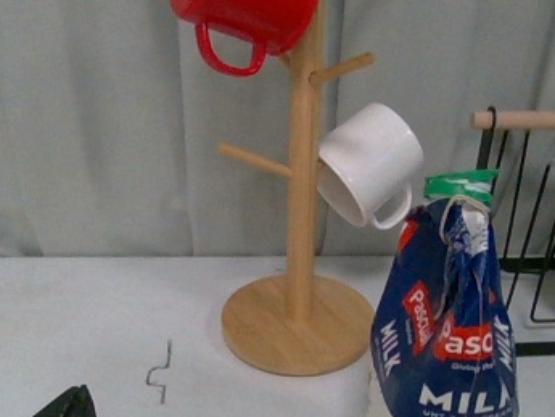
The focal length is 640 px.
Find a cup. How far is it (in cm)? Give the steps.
Position in the image: (372, 155)
Endpoints: (333, 208), (411, 131)
Size in the image = sqrt((411 - 333)^2 + (208 - 131)^2) = 110 px
Physical size: about 7.9 cm
Distance = focal length * physical size / size in the image = 640 * 7.9 / 110 = 46.0 cm
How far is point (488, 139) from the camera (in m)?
0.47
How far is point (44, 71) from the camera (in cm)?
48.7
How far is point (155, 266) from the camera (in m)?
0.60
